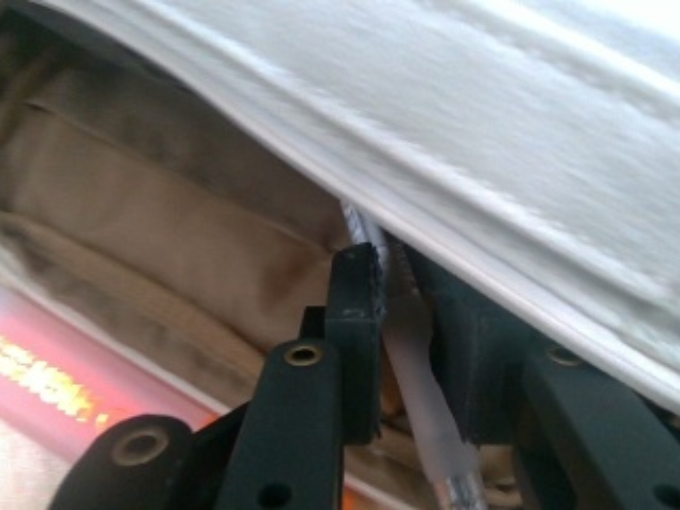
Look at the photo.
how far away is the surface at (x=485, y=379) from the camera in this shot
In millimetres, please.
From the viewpoint of this photo, the surface at (x=485, y=379) is 69 mm away.

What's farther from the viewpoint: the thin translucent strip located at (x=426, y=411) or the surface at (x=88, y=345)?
Of the thin translucent strip located at (x=426, y=411) and the surface at (x=88, y=345), the camera is farther from the surface at (x=88, y=345).

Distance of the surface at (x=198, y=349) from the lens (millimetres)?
Along the camera's viewing axis, the surface at (x=198, y=349) is 118 mm out.

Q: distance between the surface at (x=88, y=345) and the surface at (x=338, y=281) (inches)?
The 3D distance between the surface at (x=88, y=345) and the surface at (x=338, y=281) comes to 2.9 in.

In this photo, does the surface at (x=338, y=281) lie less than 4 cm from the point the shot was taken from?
no

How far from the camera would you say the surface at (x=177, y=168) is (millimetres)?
The surface at (x=177, y=168) sits 138 mm from the camera.

